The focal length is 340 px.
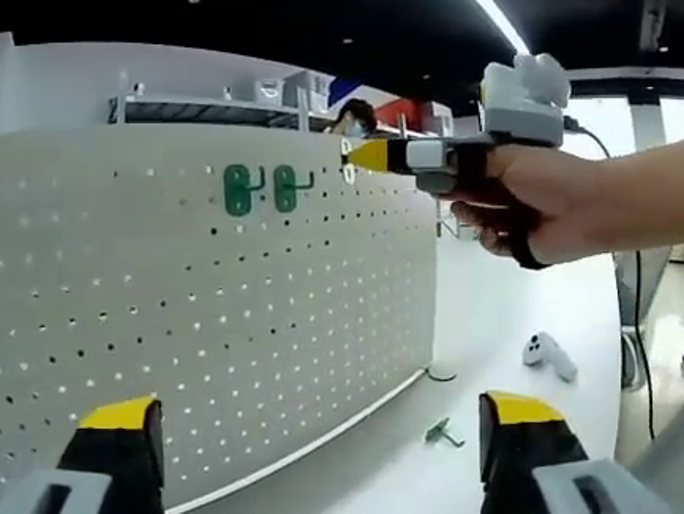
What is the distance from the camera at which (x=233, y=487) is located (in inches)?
11.52

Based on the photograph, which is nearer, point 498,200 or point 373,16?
point 498,200

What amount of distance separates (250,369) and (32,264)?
0.218m

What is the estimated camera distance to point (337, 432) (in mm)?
404

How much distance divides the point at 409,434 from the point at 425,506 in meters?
0.129

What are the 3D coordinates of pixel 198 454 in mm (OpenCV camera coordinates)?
(-137, 196, 265)

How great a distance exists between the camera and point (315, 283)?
35.1 centimetres

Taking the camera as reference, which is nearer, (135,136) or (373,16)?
(135,136)

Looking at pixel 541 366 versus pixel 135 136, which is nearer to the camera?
pixel 135 136

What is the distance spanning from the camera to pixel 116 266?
0.207 m

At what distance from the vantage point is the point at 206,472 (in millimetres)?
271

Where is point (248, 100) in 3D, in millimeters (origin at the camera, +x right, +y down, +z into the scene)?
(-791, -1349, 2580)

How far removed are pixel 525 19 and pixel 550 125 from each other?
392.7cm

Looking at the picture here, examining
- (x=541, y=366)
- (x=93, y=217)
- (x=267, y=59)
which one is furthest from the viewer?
(x=267, y=59)

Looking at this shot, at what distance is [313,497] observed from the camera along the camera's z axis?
29.4 centimetres

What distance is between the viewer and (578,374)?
458mm

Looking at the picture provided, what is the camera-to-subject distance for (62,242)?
174 mm

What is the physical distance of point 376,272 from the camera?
1.394ft

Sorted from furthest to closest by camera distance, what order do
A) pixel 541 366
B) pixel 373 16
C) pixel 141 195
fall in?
1. pixel 373 16
2. pixel 541 366
3. pixel 141 195

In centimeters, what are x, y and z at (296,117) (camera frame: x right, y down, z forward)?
(-40.5, -126.1, 283.3)

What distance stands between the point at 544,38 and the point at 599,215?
4.455 metres

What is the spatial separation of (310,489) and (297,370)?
14.2 centimetres

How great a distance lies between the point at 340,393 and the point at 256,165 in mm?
290
